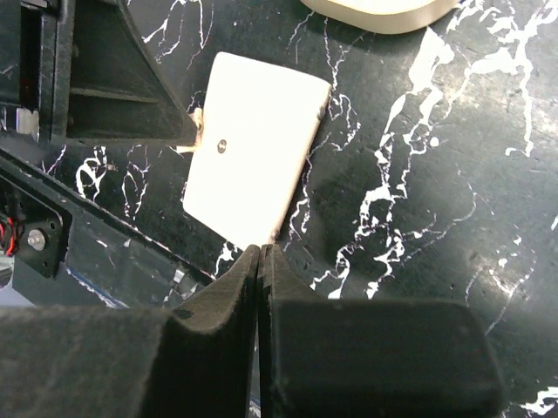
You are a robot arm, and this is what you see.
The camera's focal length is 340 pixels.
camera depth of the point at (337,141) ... 20 cm.
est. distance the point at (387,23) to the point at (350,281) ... 14 cm.
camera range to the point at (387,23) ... 15 cm.
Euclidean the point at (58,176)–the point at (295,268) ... 22 cm.
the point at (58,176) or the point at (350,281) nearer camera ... The point at (350,281).
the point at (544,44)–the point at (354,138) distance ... 9 cm.
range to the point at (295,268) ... 22 cm.
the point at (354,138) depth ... 19 cm.
